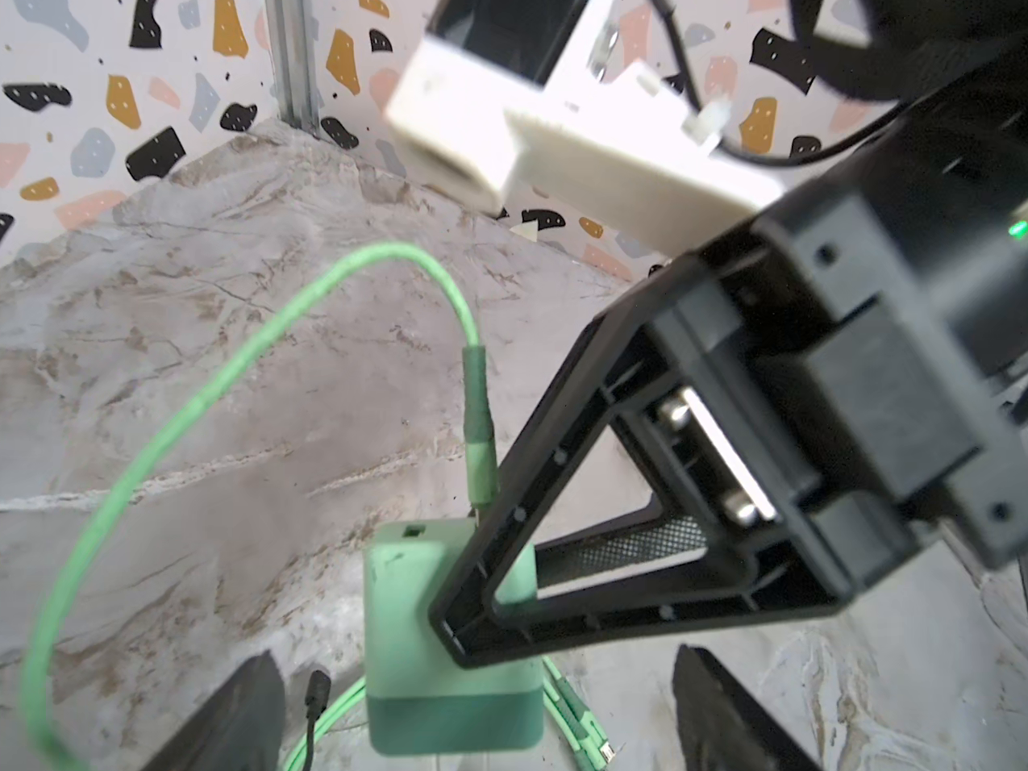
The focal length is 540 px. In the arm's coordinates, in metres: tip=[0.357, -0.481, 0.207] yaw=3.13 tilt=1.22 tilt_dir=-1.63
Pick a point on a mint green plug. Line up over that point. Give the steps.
Mint green plug: at (439, 647)
Spot straight below the gripper: (460, 724)
Error right in the picture ≈ -0.006 m
Error up in the picture ≈ 0.012 m
Picture right, in the arm's axes = (cos(yaw), sin(yaw)) = (cos(3.13), sin(3.13)) = (-1.000, 0.012)
Picture up, in the arm's axes = (-sin(yaw), cos(yaw)) = (-0.012, -1.000)
Move = error right × picture right + error up × picture up = -0.006 × (-1.000, 0.012) + 0.012 × (-0.012, -1.000) = (0.006, -0.012) m
Goal = tip + move = (0.357, -0.481) + (0.006, -0.012) = (0.363, -0.493) m
Distance to move = √(0.006² + (-0.012)²) = 0.013 m
Lined up before the move (within 0.02 m)? 0.013 < 0.02, so yes
